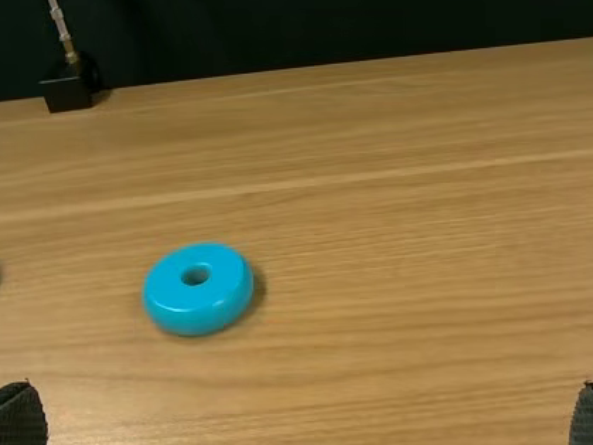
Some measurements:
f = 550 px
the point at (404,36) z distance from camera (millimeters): 678
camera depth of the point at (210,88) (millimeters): 582
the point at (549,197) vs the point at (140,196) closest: point at (549,197)
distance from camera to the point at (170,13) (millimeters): 669
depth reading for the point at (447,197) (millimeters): 382
